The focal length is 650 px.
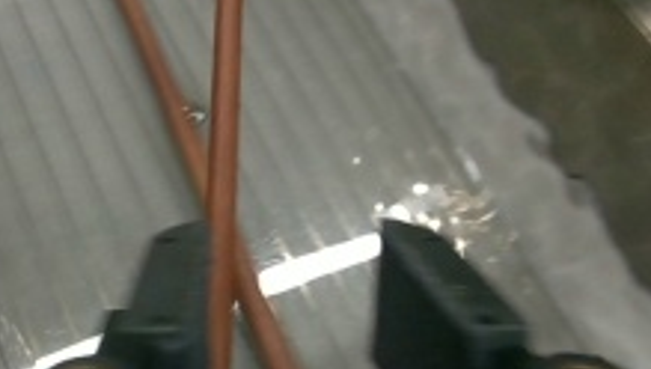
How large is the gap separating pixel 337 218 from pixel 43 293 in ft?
0.28

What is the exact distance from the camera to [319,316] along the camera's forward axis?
0.18 m

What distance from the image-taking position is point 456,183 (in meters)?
0.21

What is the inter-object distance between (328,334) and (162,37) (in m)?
0.11

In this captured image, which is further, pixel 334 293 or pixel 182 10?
pixel 182 10

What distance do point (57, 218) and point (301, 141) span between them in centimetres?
7.7

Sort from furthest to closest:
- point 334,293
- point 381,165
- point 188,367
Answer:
point 381,165
point 334,293
point 188,367

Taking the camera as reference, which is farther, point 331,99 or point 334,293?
point 331,99

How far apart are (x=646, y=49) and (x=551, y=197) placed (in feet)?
0.21

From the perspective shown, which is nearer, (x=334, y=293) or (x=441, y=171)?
(x=334, y=293)

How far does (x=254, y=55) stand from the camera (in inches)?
8.42

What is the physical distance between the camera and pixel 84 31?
0.20m

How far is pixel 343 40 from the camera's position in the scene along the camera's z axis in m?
0.23

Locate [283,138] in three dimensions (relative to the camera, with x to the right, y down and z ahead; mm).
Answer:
(-13, -14, 202)

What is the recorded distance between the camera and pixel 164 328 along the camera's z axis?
76 mm

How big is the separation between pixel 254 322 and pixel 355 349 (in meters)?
0.03

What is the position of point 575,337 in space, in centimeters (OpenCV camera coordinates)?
(7.2, 4.5, 19.6)

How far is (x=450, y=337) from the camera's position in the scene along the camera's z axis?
80mm

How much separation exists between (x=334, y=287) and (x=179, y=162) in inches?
2.28

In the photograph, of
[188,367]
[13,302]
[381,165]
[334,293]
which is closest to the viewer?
[188,367]

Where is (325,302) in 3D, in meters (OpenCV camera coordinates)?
(0.000, 0.033, 0.180)

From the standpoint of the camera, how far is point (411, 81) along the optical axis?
0.729 ft

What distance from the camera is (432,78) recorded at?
0.21 m
